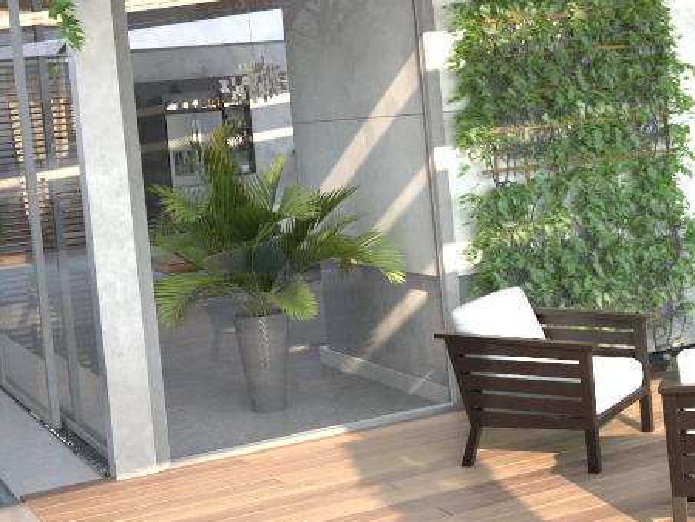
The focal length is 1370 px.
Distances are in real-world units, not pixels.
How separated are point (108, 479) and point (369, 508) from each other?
1645 millimetres

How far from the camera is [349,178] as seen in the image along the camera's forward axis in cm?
753

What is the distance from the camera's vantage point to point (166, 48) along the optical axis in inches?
279

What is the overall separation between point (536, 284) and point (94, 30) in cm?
284

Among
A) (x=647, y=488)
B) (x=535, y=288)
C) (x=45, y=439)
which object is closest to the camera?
(x=647, y=488)

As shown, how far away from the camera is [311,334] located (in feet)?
24.6

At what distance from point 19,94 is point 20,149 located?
1.20 ft

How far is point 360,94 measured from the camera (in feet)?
24.7

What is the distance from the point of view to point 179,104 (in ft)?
23.4

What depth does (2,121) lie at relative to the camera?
29.5ft

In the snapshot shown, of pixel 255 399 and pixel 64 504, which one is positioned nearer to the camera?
pixel 64 504

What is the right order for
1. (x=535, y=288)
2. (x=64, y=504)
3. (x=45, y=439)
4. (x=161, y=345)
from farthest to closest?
(x=45, y=439) > (x=535, y=288) > (x=161, y=345) > (x=64, y=504)

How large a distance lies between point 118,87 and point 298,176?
1.09 m

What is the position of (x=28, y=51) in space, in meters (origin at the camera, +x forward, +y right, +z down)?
(8.38, -1.93, -1.27)

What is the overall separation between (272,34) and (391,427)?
7.30 ft

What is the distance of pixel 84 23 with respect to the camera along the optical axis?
255 inches

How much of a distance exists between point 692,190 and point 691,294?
66cm

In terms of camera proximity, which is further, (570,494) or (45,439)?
(45,439)

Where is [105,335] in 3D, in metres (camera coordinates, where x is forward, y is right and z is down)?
(7.01, -1.20, 0.37)

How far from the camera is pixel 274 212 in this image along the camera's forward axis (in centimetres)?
737

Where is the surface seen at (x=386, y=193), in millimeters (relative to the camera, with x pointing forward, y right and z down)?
(7629, 220, -375)

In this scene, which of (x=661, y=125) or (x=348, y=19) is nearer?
(x=348, y=19)

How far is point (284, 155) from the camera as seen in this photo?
7.38 meters
